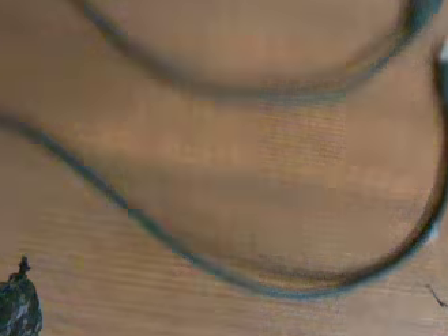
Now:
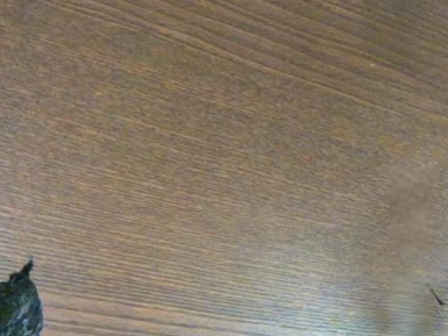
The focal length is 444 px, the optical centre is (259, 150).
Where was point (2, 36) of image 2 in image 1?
out of view
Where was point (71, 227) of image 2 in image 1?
out of view
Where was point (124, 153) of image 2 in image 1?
out of view
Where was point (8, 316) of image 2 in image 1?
on the gripper
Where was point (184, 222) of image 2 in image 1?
out of view
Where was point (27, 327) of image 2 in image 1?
on the gripper
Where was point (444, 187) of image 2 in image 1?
out of view
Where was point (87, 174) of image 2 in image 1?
out of view
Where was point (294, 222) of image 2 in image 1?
out of view
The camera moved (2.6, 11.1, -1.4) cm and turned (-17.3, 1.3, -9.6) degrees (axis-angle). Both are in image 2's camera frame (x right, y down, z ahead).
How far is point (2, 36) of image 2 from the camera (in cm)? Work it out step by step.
In image 1: out of view, so can't triangulate
Estimated depth ≈ 21.3 cm
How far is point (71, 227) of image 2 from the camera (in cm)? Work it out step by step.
In image 1: out of view, so can't triangulate
Estimated depth ≈ 22.9 cm
